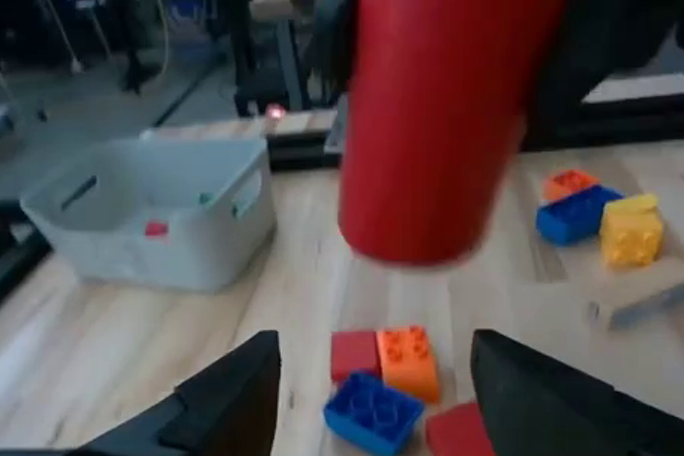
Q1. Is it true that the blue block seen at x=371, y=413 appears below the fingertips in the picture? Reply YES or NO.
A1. YES

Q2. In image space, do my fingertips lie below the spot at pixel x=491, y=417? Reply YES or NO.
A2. NO

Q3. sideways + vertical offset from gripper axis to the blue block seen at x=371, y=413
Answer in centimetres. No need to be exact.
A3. 1 centimetre to the right, 11 centimetres down

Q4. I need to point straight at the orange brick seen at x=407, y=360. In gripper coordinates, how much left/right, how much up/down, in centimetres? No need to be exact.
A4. 4 centimetres to the right, 10 centimetres down

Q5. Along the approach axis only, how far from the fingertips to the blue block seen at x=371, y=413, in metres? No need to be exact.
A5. 0.13 metres

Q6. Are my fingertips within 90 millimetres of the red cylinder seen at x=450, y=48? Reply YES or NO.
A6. YES

